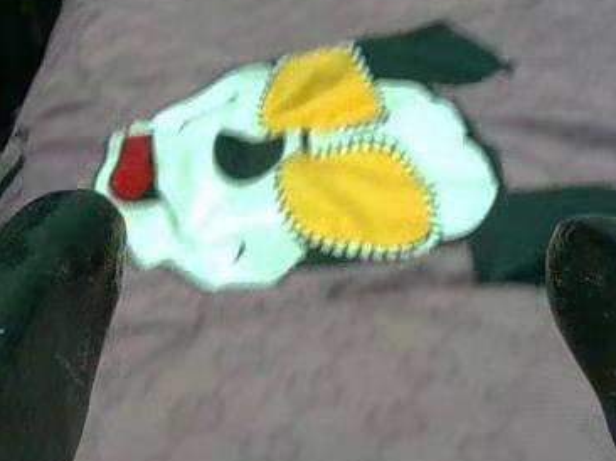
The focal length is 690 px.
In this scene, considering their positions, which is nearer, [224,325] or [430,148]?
[224,325]

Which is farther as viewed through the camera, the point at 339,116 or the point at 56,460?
the point at 339,116

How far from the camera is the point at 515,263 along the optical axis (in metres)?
0.258

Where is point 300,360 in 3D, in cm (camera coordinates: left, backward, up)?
(0.3, -22.1, -4.1)

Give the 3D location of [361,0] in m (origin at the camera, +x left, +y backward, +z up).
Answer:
(-0.037, -0.477, 0.163)

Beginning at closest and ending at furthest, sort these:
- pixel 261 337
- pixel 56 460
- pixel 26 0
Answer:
1. pixel 56 460
2. pixel 261 337
3. pixel 26 0

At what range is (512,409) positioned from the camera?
20.2 centimetres

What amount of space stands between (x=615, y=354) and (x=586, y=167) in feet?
0.827

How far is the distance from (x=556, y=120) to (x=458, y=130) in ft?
0.161

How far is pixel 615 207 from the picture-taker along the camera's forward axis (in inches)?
11.48

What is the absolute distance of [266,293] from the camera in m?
0.252

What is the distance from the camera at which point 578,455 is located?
190mm

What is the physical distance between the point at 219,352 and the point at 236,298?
2.9cm

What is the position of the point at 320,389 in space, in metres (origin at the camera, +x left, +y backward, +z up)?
(-0.004, -0.211, -0.048)

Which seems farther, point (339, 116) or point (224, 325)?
point (339, 116)

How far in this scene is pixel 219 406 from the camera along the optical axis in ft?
0.687

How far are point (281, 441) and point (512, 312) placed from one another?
0.090 m

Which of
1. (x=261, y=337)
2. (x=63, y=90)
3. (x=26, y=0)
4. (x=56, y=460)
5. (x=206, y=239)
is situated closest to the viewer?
(x=56, y=460)

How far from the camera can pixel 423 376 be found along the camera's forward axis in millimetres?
213

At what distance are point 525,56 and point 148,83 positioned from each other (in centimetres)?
22.1

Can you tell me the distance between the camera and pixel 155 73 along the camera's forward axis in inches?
15.64

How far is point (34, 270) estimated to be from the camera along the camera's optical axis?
73 millimetres

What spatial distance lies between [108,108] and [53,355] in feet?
1.057
